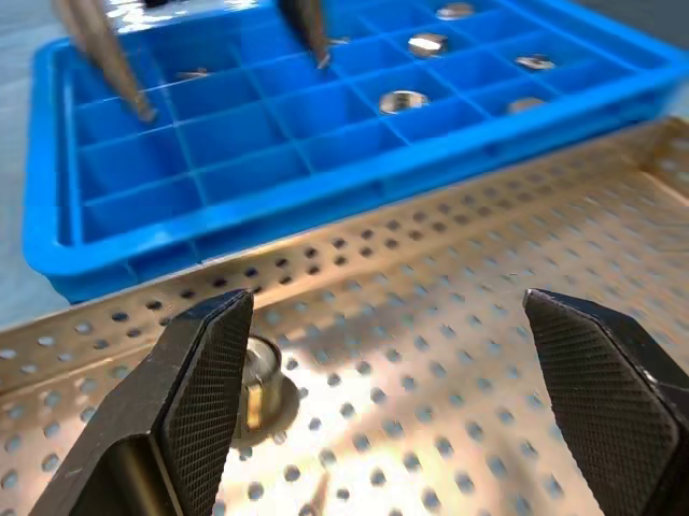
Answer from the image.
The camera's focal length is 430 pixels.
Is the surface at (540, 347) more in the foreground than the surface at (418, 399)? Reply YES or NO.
YES

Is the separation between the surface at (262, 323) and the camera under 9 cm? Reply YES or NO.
NO

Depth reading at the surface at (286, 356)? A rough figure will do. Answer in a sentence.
In camera coordinates, the surface at (286, 356) has a depth of 19 cm.

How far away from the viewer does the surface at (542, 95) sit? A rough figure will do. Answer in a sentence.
The photo places the surface at (542, 95) at a depth of 28 cm.

